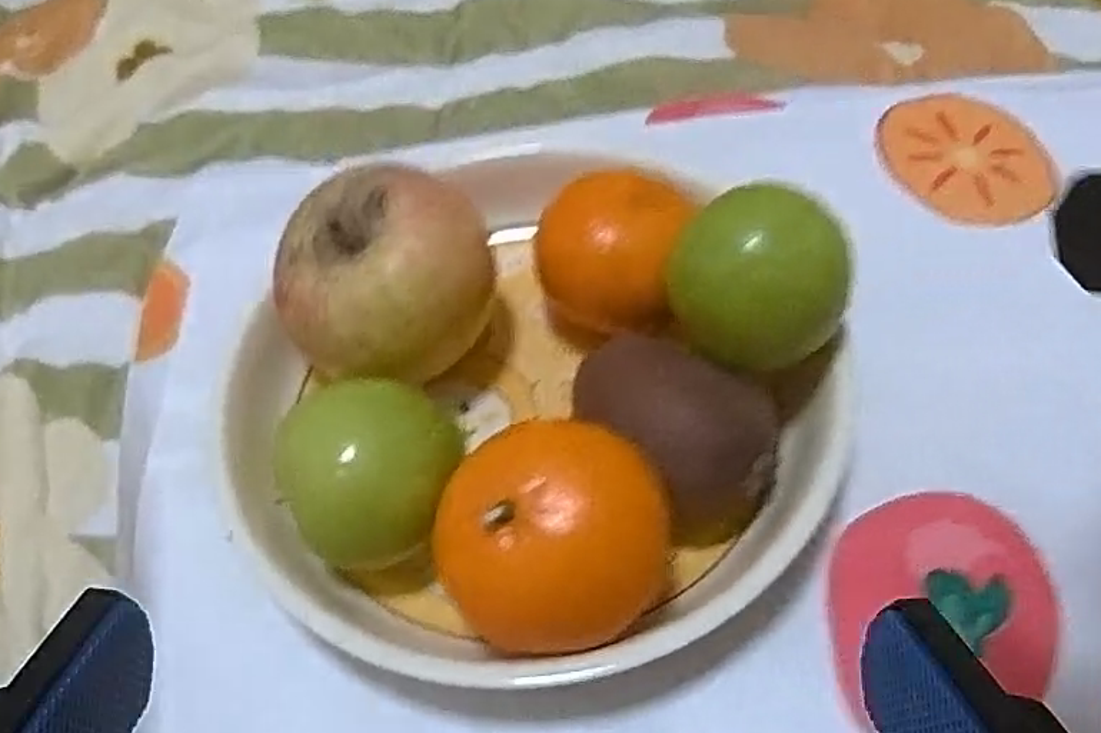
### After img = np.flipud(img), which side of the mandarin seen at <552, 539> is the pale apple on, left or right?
Left.

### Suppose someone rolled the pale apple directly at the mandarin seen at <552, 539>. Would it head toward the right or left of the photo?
Right.

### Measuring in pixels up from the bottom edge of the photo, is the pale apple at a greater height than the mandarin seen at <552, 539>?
Yes.

